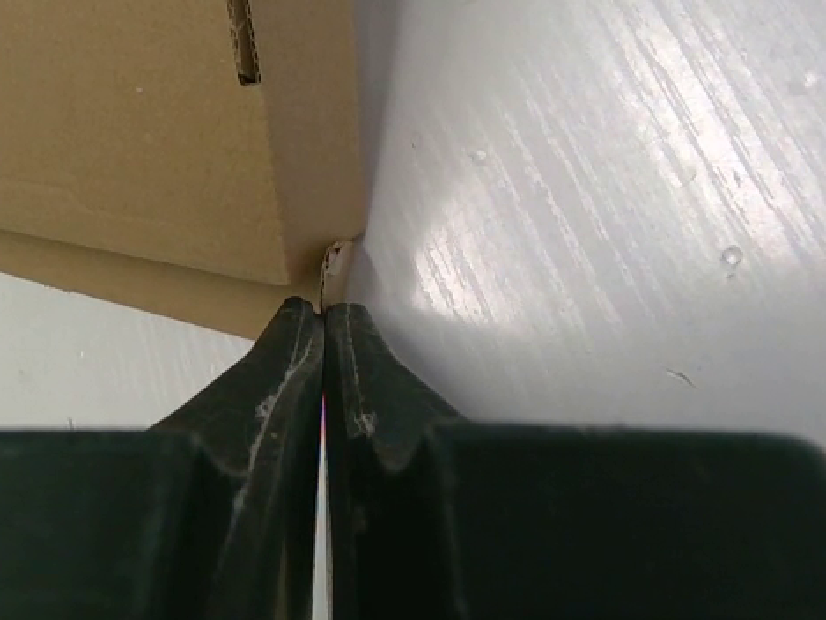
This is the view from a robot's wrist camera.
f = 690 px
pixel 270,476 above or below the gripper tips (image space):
Below
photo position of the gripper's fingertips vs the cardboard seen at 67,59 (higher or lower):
Lower
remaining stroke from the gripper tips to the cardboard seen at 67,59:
1.8 in
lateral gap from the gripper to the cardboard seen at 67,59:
Left: 2.3 in
